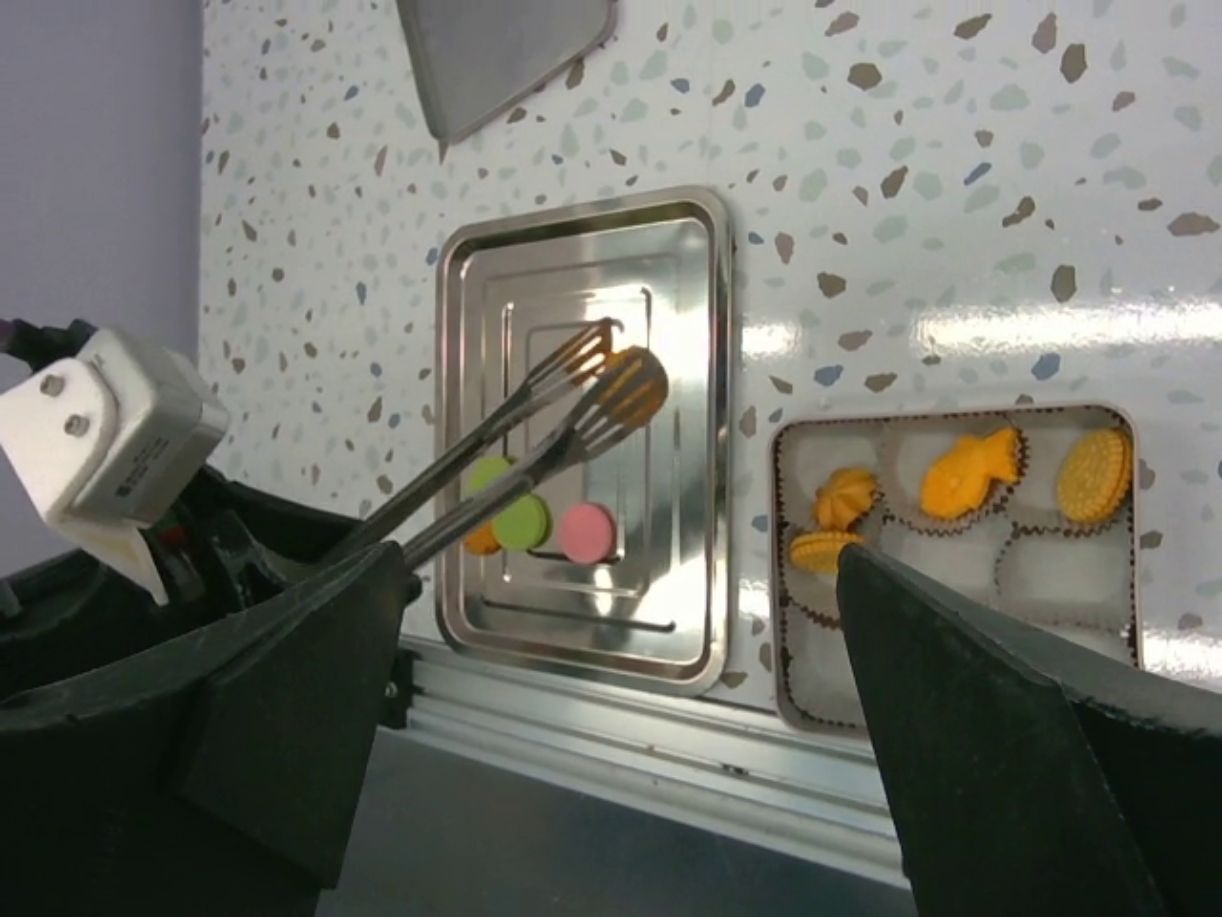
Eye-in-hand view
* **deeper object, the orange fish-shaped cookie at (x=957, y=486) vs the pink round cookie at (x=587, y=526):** pink round cookie
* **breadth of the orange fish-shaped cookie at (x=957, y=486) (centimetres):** 3
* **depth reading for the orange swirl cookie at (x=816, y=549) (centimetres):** 43
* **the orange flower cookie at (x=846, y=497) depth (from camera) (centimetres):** 43
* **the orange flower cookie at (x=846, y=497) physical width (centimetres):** 3
